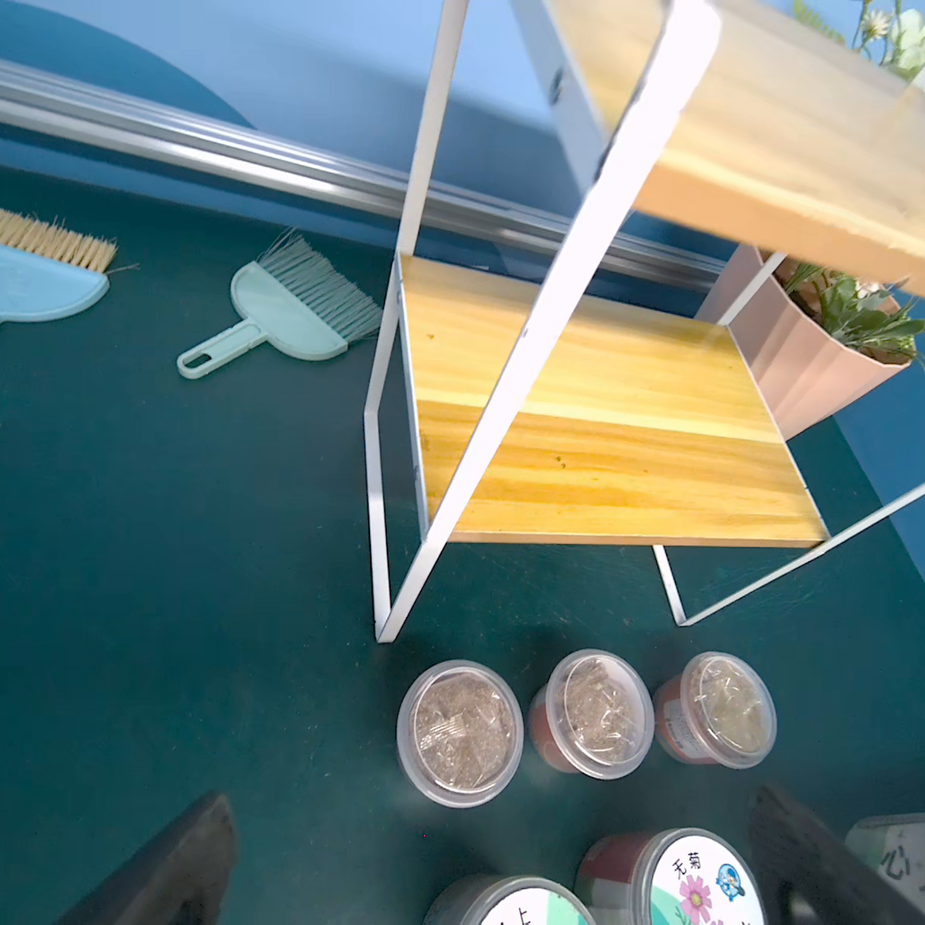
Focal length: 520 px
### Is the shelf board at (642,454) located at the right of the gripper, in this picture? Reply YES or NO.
YES

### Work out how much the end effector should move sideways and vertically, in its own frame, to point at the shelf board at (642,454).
It's 9.6 centimetres right and 3.7 centimetres down in the gripper's frame.

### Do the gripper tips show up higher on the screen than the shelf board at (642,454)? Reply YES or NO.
NO.

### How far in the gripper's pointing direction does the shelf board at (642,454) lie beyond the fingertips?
Looks like 24.2 centimetres.

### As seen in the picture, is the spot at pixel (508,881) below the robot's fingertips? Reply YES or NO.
YES.

